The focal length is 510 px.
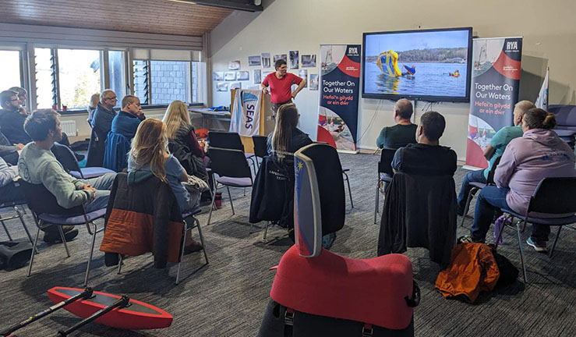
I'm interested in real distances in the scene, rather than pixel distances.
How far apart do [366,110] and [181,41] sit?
481cm

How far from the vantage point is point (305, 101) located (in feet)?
33.7

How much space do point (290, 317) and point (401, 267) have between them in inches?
19.3

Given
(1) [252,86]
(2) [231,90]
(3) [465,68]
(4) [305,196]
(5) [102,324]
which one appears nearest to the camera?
(4) [305,196]

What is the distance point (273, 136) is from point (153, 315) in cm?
186

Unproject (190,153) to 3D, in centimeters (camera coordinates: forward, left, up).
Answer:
(478, 92, 14)

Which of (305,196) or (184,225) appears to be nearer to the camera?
(305,196)

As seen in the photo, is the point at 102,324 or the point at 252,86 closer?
the point at 102,324

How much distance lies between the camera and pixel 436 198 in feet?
11.3

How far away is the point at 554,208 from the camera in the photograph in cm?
359

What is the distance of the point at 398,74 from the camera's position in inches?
337

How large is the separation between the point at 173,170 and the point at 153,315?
106 cm

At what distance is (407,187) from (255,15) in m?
8.20

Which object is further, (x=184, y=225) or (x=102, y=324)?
(x=184, y=225)

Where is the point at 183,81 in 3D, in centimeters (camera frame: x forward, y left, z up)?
(1201, 247, 205)

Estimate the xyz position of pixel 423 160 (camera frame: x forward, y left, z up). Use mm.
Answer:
(3465, -925, 56)

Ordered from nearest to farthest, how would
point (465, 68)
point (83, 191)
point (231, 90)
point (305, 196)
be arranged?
point (305, 196)
point (83, 191)
point (465, 68)
point (231, 90)

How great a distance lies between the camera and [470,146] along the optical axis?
7.65m

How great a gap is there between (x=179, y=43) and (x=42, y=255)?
321 inches

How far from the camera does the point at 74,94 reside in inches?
393

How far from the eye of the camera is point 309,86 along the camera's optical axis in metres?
10.1

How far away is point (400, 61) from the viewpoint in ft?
27.9

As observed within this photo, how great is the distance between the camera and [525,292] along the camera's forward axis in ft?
11.6
